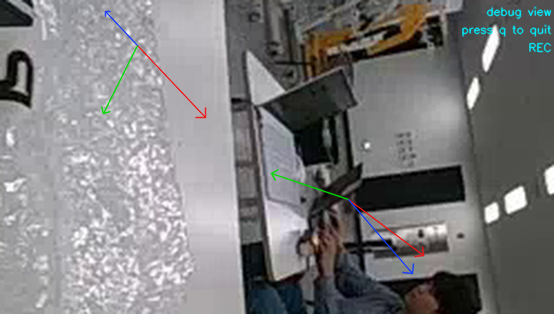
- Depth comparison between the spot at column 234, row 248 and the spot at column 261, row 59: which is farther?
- the spot at column 261, row 59
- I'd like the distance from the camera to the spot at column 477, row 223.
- 8.96 metres
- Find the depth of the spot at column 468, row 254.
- 8.96 metres
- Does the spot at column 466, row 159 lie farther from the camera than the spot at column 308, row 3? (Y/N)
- Y
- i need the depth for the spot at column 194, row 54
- 0.61 metres
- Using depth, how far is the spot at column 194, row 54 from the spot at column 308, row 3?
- 5.30 metres
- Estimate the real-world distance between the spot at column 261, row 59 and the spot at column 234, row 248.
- 3.80 metres
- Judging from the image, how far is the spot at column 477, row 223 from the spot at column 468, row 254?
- 0.60 metres
